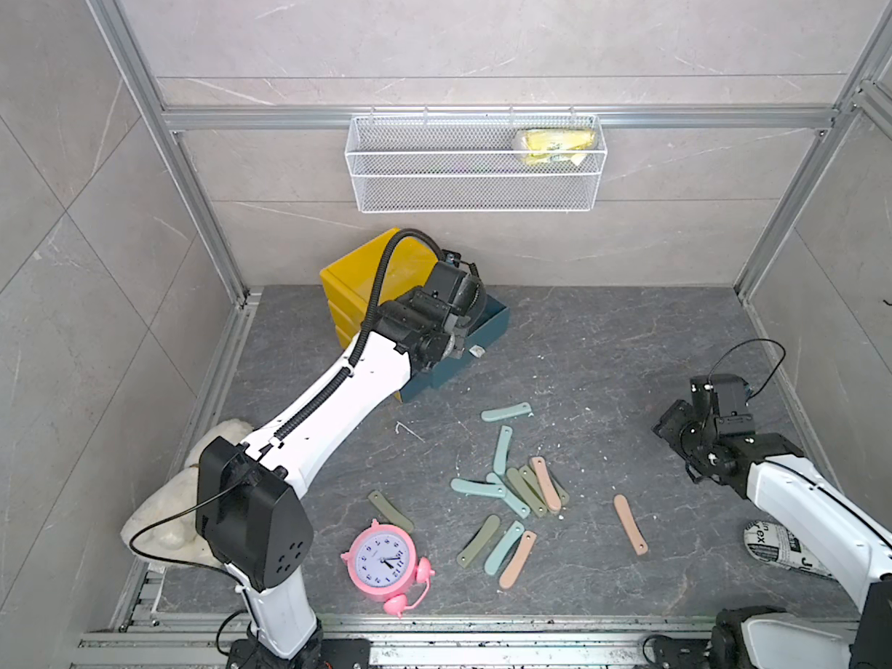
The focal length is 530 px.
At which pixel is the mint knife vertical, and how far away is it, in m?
(501, 454), 0.964 m
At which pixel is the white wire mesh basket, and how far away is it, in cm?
(514, 163), 91.4 cm
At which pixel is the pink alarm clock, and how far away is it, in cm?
(383, 561), 82.2 cm
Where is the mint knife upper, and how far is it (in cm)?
(496, 414), 101.6 cm
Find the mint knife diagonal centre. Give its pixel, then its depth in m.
(492, 478), 0.933 m
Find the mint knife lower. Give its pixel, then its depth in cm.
(493, 562), 84.4 cm
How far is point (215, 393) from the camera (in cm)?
108.6
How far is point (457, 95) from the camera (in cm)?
91.5
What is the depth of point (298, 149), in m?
0.997
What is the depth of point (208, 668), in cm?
76.5
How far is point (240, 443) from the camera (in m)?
0.476
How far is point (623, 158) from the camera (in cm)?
101.1
